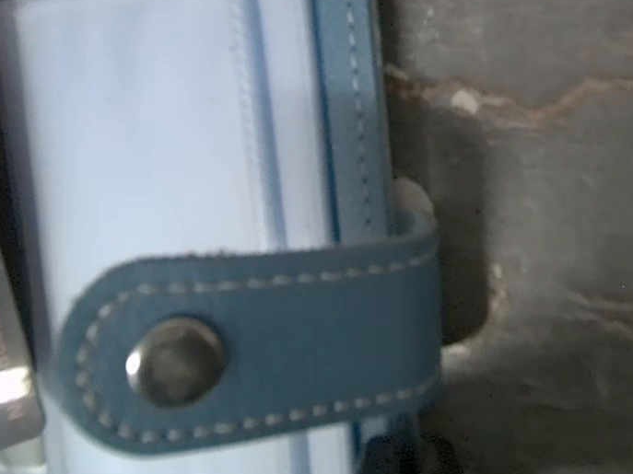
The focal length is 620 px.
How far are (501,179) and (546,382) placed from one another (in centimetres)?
2.8

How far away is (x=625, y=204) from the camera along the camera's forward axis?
0.252ft

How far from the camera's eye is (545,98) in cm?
7.9

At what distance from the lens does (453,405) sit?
0.099 meters

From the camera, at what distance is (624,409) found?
84 mm

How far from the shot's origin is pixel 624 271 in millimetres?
79

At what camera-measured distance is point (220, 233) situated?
10.2 cm

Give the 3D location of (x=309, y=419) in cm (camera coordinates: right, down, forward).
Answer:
(0.0, 1.9, 7.8)

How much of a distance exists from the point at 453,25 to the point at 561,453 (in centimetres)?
5.9

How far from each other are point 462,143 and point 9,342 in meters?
0.089

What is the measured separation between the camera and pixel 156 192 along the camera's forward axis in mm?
108

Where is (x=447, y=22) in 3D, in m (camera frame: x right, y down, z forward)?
(0.019, -0.029, 0.084)

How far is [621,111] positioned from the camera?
2.91 inches

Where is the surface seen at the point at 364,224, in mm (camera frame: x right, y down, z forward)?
(7, -2, 91)

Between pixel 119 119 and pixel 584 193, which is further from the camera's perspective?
pixel 119 119

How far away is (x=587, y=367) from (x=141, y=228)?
0.074m

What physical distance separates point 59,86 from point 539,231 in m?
0.085

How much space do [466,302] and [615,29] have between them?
43mm

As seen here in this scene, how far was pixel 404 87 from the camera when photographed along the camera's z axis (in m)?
0.090
